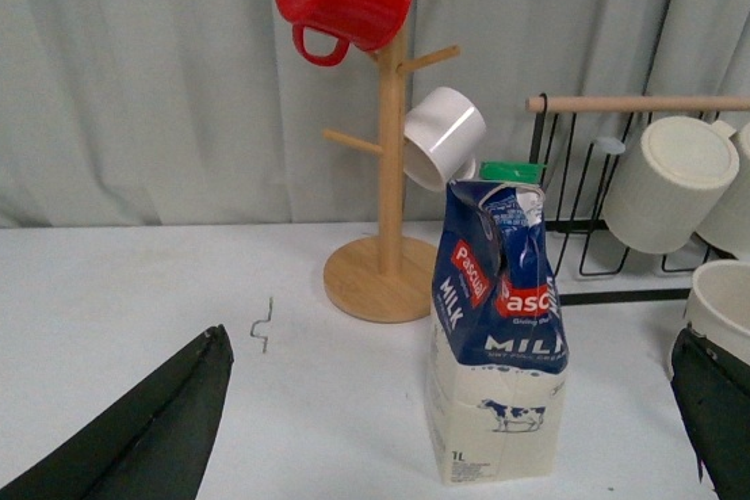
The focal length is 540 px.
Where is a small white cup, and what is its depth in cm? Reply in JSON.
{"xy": [680, 168], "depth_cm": 40.9}
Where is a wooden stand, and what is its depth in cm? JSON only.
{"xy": [375, 277], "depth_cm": 50.9}
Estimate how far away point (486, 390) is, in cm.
30.4
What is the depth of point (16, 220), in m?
0.586
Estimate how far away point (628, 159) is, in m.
0.449
